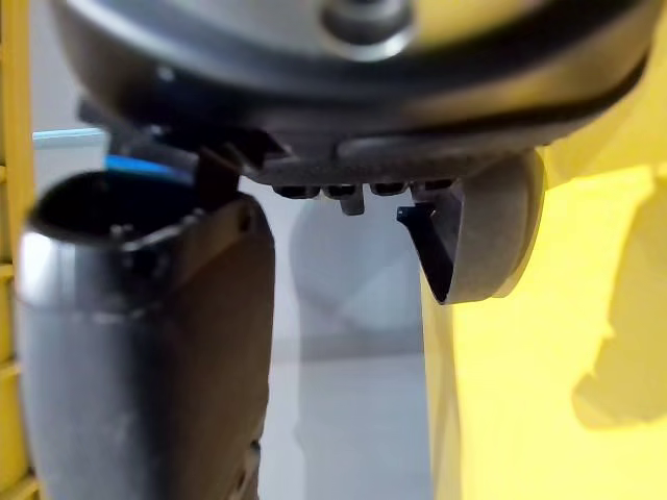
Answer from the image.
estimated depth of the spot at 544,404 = 178 millimetres
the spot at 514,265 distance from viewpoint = 151 millimetres
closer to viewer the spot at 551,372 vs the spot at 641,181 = the spot at 641,181
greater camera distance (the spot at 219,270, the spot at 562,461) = the spot at 562,461
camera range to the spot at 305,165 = 69 millimetres
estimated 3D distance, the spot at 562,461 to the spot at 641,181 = 147 millimetres
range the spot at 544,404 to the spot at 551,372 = 24 millimetres
